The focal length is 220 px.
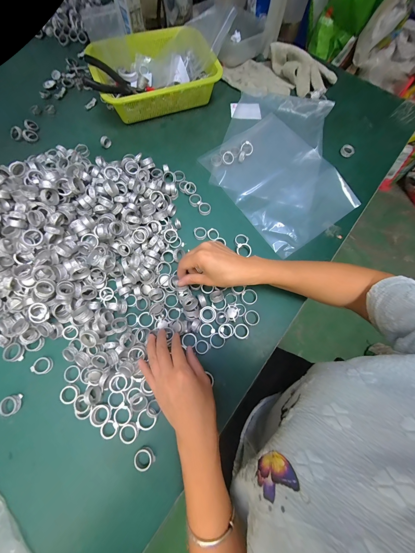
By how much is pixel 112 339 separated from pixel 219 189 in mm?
360

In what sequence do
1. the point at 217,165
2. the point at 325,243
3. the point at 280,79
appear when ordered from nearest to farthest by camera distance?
1. the point at 325,243
2. the point at 217,165
3. the point at 280,79

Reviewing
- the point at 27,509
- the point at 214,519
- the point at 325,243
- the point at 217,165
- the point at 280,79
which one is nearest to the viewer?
the point at 214,519

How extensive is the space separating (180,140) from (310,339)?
1050 millimetres

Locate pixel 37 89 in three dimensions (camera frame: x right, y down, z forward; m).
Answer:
(-0.405, -0.447, 0.525)

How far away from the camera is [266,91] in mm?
556

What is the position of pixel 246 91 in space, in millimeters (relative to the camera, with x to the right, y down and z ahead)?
(99, -473, 561)

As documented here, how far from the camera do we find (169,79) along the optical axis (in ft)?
1.68

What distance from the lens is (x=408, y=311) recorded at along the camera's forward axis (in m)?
0.26

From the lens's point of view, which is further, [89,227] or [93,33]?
[93,33]

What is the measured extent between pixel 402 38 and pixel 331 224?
152.9cm

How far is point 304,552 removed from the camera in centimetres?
15.5

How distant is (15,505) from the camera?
0.30 meters

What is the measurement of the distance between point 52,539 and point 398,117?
1055 mm

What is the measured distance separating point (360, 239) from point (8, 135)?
1.51 meters

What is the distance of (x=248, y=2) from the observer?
5.340 ft

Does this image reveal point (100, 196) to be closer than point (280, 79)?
Yes

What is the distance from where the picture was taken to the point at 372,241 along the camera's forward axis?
1.27 m

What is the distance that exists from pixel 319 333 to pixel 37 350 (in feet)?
3.68

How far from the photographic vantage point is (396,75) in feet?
3.50

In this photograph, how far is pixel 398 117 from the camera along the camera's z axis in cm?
55.8

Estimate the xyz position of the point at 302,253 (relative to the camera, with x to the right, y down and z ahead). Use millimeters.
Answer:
(189, -45, 439)

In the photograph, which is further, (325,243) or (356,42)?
(356,42)
